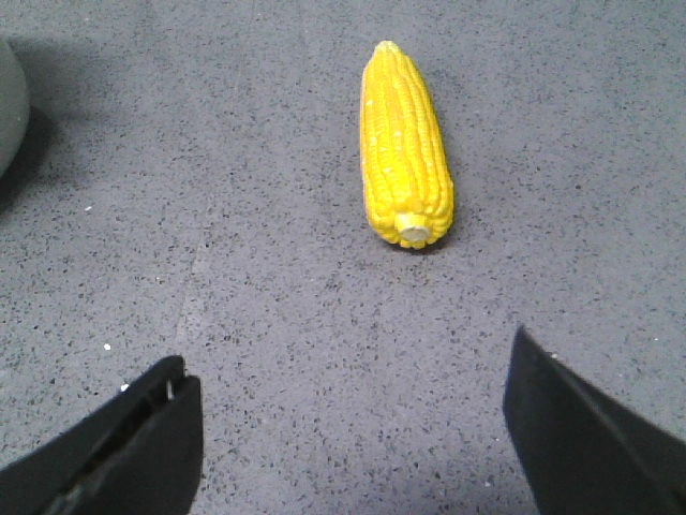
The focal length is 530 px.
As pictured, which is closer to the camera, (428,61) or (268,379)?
(268,379)

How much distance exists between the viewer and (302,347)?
0.28m

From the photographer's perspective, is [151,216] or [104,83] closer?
[151,216]

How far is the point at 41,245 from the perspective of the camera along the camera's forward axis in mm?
334

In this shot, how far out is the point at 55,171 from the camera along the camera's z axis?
37.3cm

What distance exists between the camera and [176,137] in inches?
15.24

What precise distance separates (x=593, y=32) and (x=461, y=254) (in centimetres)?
25.3

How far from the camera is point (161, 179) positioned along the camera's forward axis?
1.189 ft

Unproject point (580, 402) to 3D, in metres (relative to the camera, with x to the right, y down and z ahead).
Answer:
(0.039, 0.026, 0.086)

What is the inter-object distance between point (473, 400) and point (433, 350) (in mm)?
32

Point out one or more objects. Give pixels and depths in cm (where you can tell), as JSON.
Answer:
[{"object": "pot", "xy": [9, 97]}, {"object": "corn", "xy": [406, 145], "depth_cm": 30.2}]

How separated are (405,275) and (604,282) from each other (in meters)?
0.11

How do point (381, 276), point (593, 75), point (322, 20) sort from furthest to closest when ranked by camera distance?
point (322, 20) → point (593, 75) → point (381, 276)

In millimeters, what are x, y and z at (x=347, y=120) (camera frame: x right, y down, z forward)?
(6, -91, 388)

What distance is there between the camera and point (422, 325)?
28.6cm

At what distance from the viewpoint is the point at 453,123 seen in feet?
1.24

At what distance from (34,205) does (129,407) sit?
1.042 feet

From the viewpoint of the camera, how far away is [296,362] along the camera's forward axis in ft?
0.91
